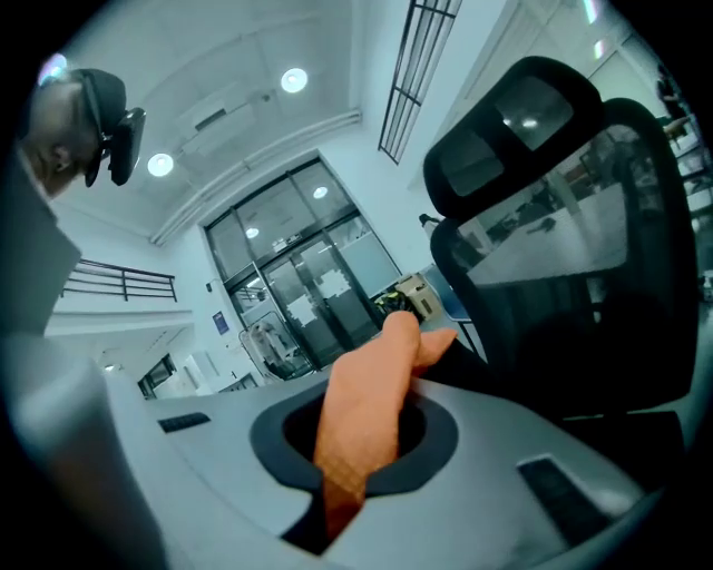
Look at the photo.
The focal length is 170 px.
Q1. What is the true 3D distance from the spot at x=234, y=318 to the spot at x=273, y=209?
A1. approx. 2.55 meters

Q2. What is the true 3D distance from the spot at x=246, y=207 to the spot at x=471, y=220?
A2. approx. 4.59 meters

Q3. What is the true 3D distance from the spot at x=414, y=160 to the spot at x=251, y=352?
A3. approx. 4.76 meters

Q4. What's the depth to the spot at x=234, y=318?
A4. approx. 2.92 meters

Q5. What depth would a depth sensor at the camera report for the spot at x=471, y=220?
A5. approx. 0.30 meters

